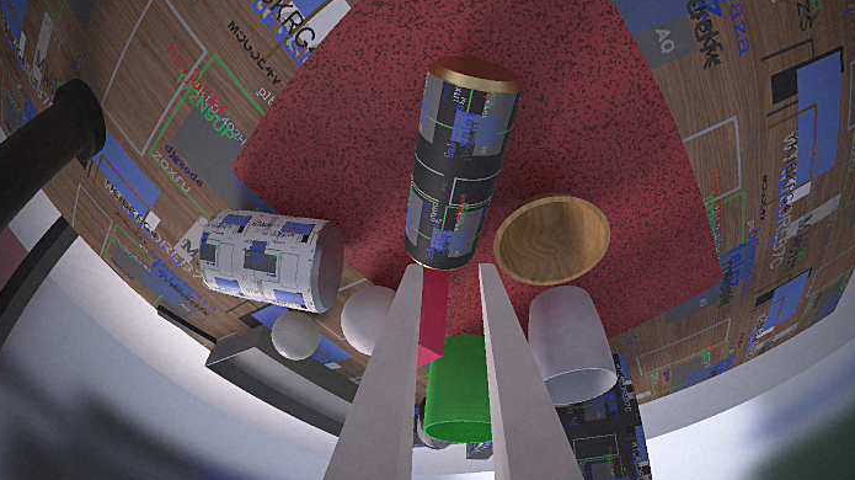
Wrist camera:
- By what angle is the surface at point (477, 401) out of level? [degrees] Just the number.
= 90
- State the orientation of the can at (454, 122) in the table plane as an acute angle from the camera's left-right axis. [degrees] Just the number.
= 83
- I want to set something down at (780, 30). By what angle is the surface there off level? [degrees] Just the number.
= 0
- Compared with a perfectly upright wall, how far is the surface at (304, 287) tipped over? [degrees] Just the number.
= 68
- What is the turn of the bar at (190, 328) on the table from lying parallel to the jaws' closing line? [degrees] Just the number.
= 38
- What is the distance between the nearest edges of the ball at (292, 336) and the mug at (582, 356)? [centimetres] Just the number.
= 22.7
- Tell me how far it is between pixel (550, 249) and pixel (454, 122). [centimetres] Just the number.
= 14.0
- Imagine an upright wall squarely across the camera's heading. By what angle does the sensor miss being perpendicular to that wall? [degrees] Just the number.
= 43
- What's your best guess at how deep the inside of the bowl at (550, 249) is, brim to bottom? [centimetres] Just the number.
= 3.8
